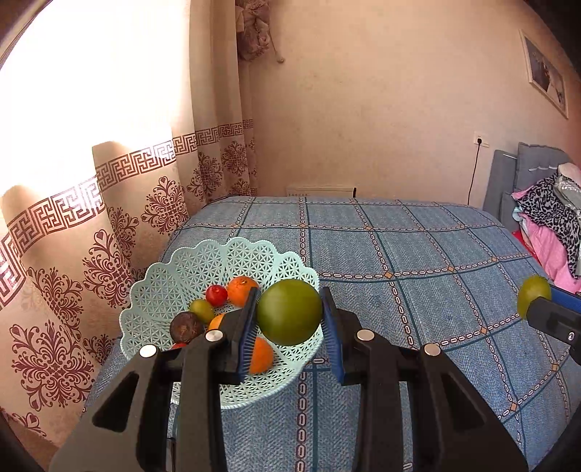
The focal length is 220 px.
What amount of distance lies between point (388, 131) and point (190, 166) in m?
1.107

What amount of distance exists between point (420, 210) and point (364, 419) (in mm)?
563

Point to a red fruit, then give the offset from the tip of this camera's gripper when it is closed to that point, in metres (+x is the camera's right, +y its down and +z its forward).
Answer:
(216,294), offset (-0.085, 0.033, 0.123)

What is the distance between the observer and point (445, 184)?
1.220 meters

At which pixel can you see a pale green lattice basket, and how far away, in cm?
[171,287], 25.5 cm

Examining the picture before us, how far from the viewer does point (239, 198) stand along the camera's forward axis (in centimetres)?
56.3

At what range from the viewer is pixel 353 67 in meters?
0.926

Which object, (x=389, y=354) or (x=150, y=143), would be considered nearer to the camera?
(x=389, y=354)

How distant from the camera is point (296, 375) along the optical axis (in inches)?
5.62

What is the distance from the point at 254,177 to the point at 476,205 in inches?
65.38

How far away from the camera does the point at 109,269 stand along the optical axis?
24.3 centimetres

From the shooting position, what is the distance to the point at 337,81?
0.977 meters

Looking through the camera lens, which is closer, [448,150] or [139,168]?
[139,168]

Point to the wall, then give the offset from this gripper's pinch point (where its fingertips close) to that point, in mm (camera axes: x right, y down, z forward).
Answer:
[381,109], offset (528, -766, 908)

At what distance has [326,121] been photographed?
110.7 centimetres

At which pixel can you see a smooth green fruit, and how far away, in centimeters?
(289,312), 9.8 centimeters

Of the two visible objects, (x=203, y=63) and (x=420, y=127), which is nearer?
(x=203, y=63)

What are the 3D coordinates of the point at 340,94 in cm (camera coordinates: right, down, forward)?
(28.7, -78.4, 101.9)

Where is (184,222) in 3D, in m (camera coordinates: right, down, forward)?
(-0.229, -0.035, 0.456)

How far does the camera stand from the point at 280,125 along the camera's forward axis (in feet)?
3.697

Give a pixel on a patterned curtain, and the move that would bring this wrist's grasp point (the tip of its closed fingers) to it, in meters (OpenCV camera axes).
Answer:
[120,203], offset (-0.344, -0.105, 0.231)

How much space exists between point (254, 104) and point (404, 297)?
46.67 inches
